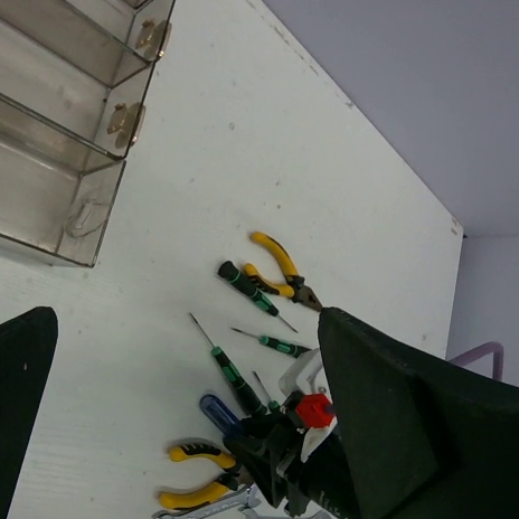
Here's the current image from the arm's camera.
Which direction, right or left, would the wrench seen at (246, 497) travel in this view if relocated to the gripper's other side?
Left.
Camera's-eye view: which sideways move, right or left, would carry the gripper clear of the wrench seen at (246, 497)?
Left.
